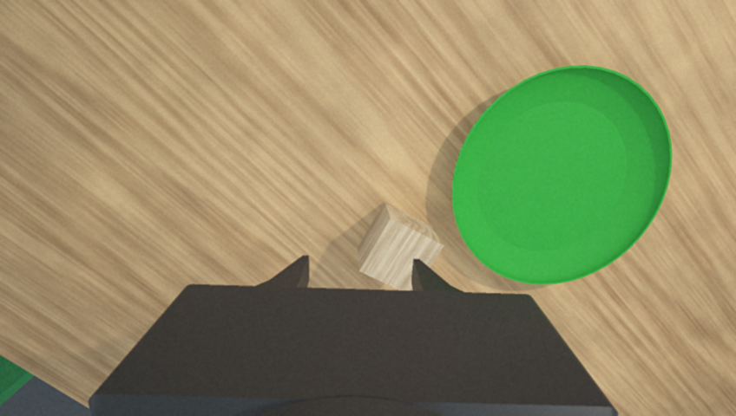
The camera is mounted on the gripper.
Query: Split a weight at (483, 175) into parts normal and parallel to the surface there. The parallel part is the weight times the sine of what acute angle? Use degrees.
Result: 0
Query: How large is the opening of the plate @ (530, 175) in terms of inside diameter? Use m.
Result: 0.145
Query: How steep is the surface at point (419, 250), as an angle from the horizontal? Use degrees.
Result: 0
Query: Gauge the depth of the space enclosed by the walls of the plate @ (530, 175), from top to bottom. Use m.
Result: 0.012
